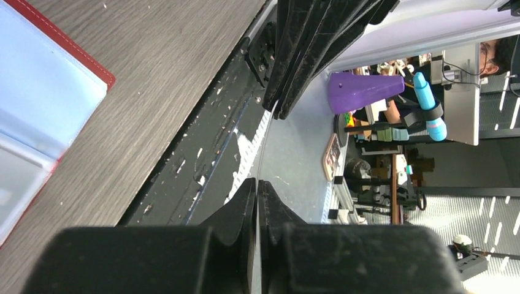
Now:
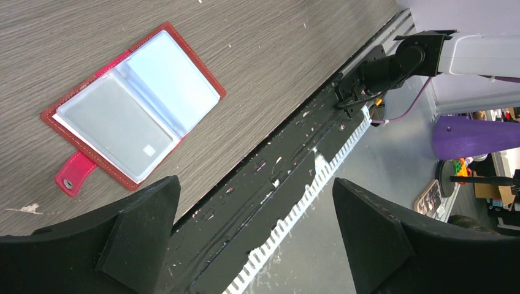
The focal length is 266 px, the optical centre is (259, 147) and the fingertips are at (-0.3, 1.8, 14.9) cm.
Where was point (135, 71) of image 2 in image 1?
out of view
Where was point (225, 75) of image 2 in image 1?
[108, 51]
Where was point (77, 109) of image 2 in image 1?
out of view
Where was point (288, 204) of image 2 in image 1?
[219, 200]
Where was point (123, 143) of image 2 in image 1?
out of view
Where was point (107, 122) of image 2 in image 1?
out of view
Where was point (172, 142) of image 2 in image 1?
[42, 170]
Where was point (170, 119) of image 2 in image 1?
[29, 136]
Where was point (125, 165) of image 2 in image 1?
out of view
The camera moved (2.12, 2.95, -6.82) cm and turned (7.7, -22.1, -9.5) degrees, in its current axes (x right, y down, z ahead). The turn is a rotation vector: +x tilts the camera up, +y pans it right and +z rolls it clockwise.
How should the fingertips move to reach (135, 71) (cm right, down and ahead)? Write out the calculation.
In image 1: out of view, so can't triangulate
Estimated depth ~ 26.5 cm
Right of the camera = (x - centre x) * depth / focal length = (135 - 259) * 26.5 / 266 = -12.4 cm
Down from the camera = (y - centre y) * depth / focal length = (71 - 147) * 26.5 / 266 = -7.6 cm
Offset = (right, down, depth) - fingertips = (-12.4, -7.6, 26.5) - (-0.3, 1.8, 14.9) = (-12.1, -9.4, 11.6) cm
Would closing now pinch that exact spot? no
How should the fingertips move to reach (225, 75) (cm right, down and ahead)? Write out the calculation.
In image 1: (108, 51)
Lens distortion: small, but the shift is too small to rely on once the turn is undone
Estimated depth ~ 33.9 cm
Right of the camera = (x - centre x) * depth / focal length = (225 - 259) * 33.9 / 266 = -4.3 cm
Down from the camera = (y - centre y) * depth / focal length = (75 - 147) * 33.9 / 266 = -9.2 cm
Offset = (right, down, depth) - fingertips = (-4.3, -9.2, 33.9) - (-0.3, 1.8, 14.9) = (-4.0, -11.0, 19.0) cm
Would closing now pinch that exact spot? no
